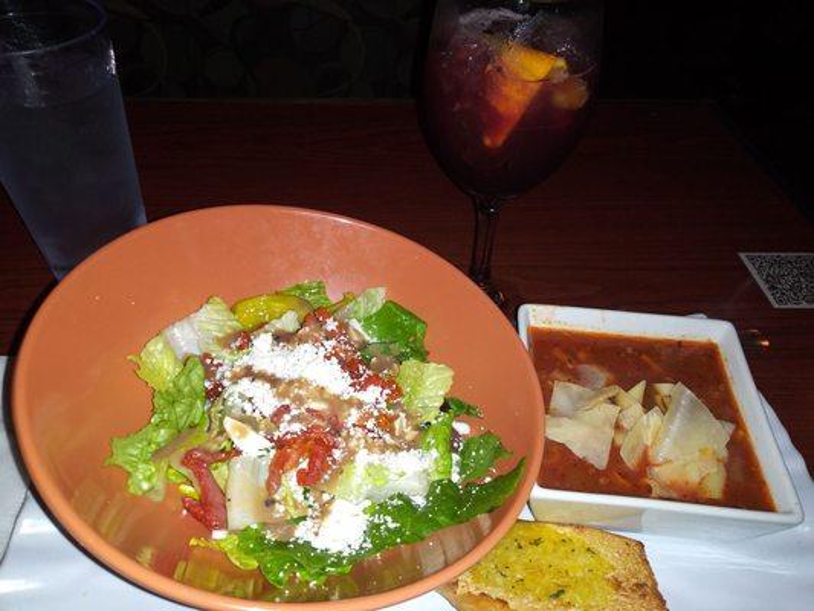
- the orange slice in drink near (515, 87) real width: 0.026 meters
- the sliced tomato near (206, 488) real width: 0.017 meters
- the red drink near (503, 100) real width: 0.091 meters
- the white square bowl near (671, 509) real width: 0.115 meters
